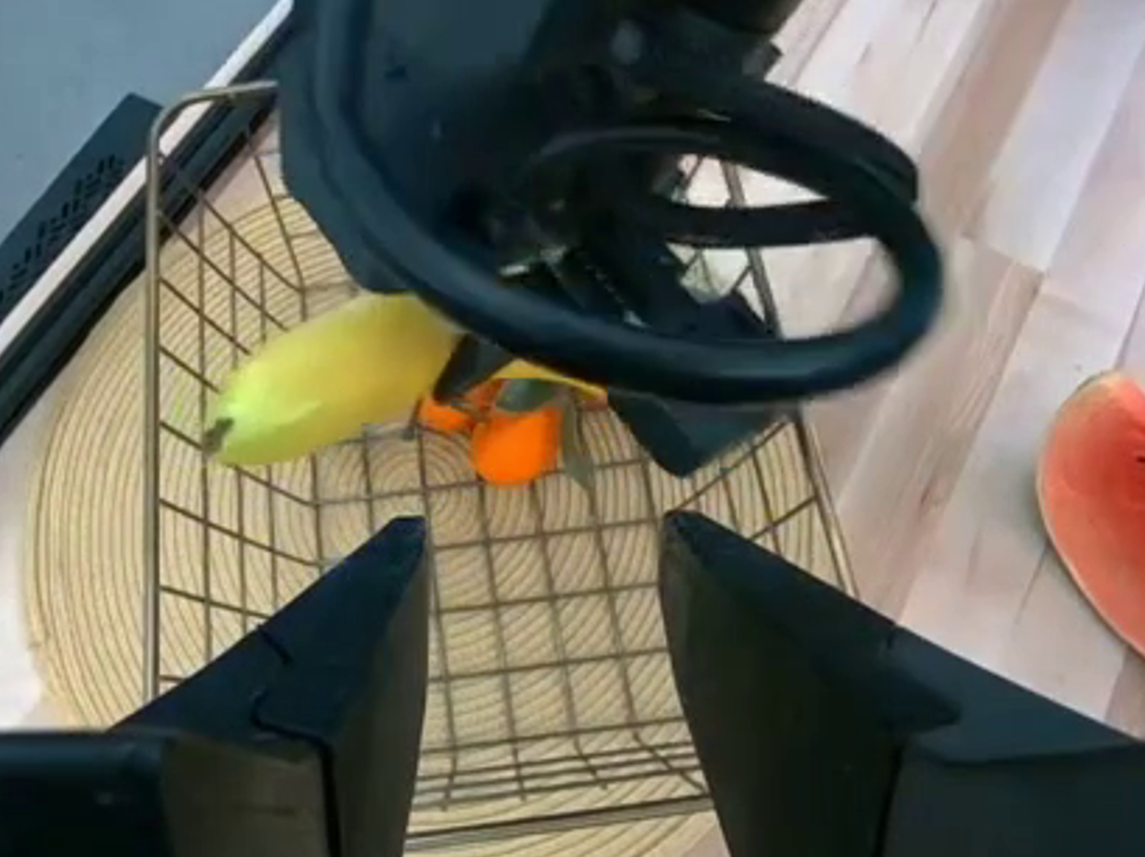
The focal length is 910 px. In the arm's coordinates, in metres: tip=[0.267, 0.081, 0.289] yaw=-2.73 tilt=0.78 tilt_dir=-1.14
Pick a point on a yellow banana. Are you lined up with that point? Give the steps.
Yellow banana: at (348, 365)
Going straight down, the gripper lands at: (505, 737)
Gap right in the image ≈ -0.049 m
Gap up in the image ≈ 0.099 m
Image right, in the arm's axes = (cos(yaw), sin(yaw)) = (cos(-2.73), sin(-2.73)) = (-0.916, -0.400)
Image up, in the arm's axes = (-sin(yaw), cos(yaw)) = (0.400, -0.916)
Move = gap right × image right + gap up × image up = -0.049 × (-0.916, -0.400) + 0.099 × (0.400, -0.916) = (0.084, -0.071) m
Target = tip + move = (0.267, 0.081) + (0.084, -0.071) = (0.351, 0.010) m
Length of the move = √(0.084² + (-0.071)²) = 0.110 m
Lined up (within 0.02 m)? 0.110 ≥ 0.02, so no
